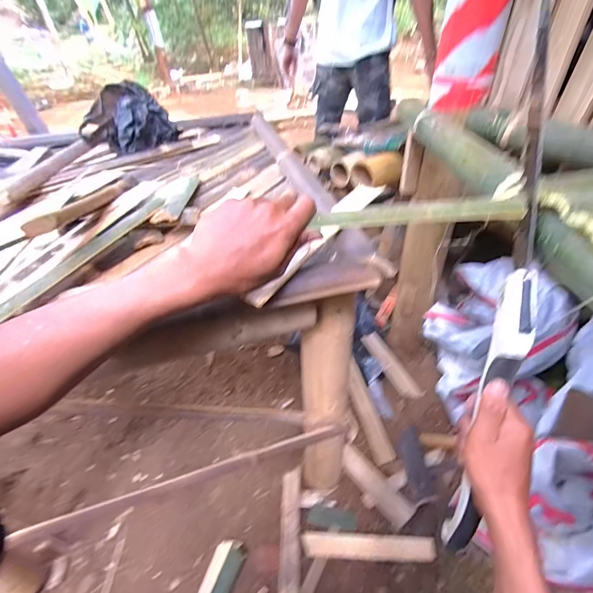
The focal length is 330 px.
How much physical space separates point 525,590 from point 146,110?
971mm

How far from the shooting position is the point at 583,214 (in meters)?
0.27

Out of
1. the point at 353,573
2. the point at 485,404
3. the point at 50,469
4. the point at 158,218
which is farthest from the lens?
the point at 50,469

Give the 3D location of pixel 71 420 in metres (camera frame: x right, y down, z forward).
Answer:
(-0.674, 0.371, 1.002)

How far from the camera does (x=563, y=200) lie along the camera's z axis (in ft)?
0.94

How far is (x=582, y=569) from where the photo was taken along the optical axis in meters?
0.62

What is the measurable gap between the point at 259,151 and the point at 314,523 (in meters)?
0.86

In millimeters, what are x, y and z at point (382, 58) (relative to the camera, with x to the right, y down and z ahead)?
(365, -1016, 1423)

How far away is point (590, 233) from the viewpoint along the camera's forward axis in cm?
25.7

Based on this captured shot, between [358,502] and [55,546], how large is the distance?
0.71m

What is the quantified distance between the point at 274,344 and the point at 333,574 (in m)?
0.66

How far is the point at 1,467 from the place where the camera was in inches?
34.38

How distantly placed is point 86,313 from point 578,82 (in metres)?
0.81

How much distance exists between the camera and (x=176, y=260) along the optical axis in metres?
0.28

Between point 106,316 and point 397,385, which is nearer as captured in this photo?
point 106,316

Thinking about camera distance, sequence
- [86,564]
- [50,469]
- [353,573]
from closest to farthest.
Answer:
1. [353,573]
2. [86,564]
3. [50,469]

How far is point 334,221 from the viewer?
32.6cm

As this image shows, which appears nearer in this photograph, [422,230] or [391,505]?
[391,505]

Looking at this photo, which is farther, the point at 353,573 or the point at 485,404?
the point at 353,573

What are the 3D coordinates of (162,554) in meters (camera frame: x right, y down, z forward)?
(-0.300, 0.577, 0.747)

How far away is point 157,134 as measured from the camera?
30.61 inches

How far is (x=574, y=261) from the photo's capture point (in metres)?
0.27

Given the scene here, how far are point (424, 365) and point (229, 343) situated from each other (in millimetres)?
821
